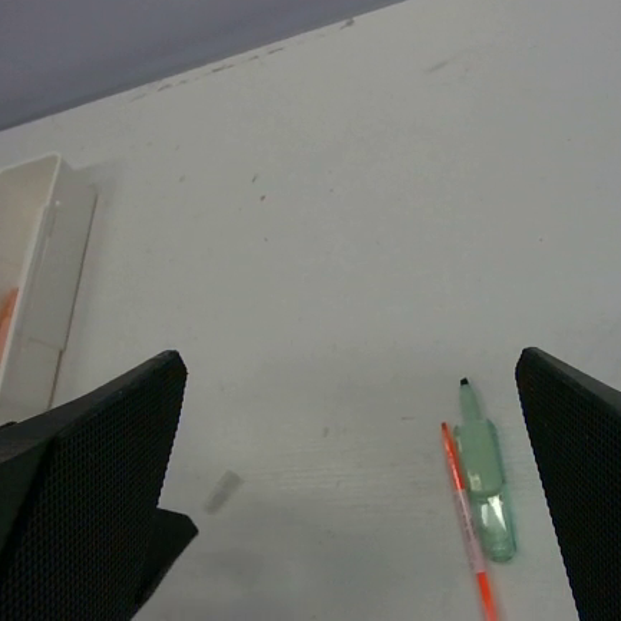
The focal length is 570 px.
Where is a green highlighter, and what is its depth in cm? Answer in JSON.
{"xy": [476, 435], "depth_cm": 36.2}
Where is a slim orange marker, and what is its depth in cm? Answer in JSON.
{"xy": [473, 548], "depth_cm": 34.4}
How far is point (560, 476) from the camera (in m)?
0.121
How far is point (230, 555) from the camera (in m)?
0.400
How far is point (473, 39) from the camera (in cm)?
51.9
